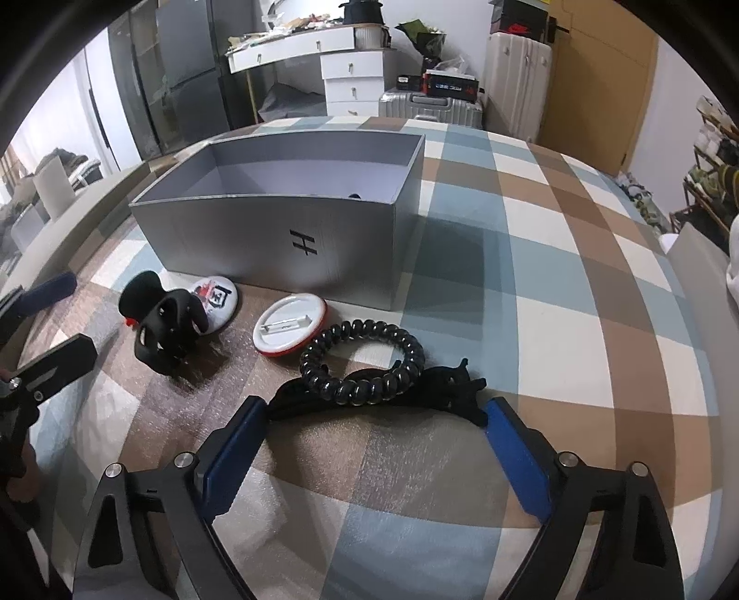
<question>Give me the range from the camera to the spot at pixel (451, 338).</question>
<answer>About 14.0 cm.</answer>
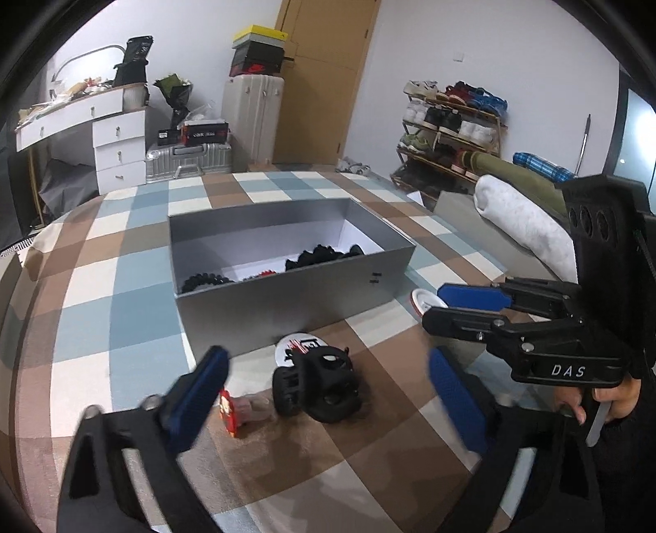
<question>Give me the range from the camera to the spot at pixel (383, 120).</question>
<answer>About 187.8 cm.</answer>
